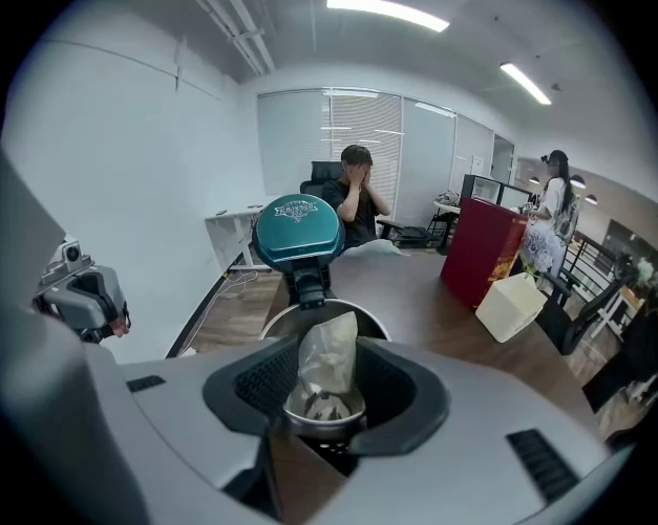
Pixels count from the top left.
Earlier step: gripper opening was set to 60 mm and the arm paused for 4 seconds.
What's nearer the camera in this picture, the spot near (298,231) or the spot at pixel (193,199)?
spot near (298,231)
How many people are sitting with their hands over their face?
One person is sitting that way.
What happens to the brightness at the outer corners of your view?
The corners fade to black around the rounded wide-angle image.
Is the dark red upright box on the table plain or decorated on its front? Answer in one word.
Decorated
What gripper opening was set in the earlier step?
60 mm
